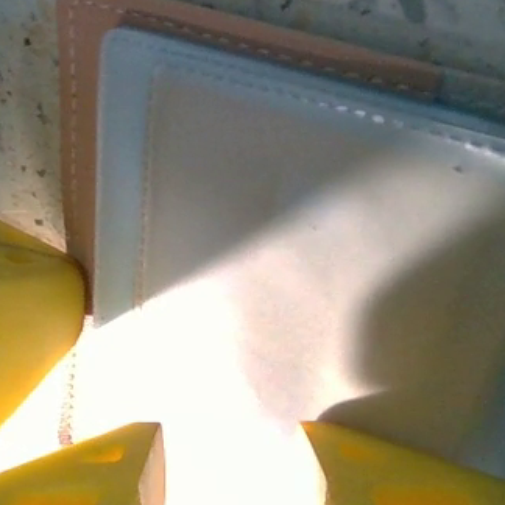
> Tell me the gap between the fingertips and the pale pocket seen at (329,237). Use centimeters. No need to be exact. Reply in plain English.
The Euclidean distance from the gripper fingertips to the pale pocket seen at (329,237) is 4 centimeters.
